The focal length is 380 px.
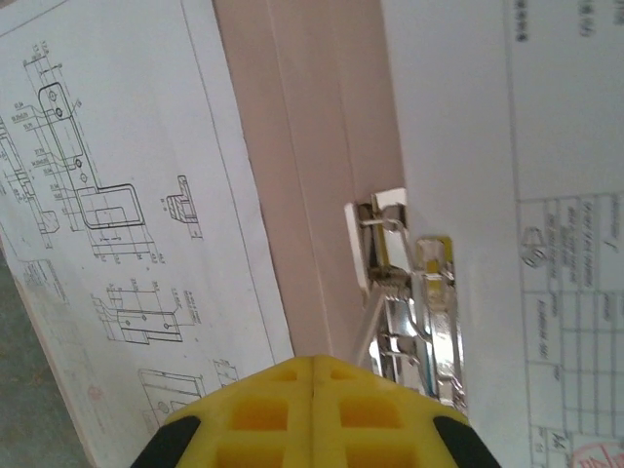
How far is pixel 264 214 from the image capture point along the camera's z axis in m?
0.148

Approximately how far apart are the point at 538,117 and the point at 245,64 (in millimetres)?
94

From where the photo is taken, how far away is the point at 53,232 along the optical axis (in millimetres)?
220

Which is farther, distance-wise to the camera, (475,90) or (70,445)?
(70,445)

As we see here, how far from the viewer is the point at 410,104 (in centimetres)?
11.2

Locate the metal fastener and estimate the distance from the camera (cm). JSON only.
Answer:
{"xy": [414, 323], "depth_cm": 13.4}

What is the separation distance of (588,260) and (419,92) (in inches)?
2.62

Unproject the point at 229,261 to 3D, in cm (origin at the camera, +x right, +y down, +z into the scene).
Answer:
(-3.7, 1.3, 16.4)

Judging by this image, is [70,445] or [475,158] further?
[70,445]

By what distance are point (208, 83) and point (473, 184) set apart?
0.100 m

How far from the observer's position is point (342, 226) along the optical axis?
0.135 m

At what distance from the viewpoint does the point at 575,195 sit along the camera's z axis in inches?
3.97

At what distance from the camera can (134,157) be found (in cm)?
17.0

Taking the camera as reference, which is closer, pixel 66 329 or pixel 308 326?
pixel 308 326

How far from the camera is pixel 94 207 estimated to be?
0.195 metres

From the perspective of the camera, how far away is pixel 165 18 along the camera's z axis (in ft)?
0.459

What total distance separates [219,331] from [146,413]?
0.352 ft

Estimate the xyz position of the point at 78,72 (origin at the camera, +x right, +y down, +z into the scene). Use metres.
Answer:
(-0.106, -0.070, 0.168)
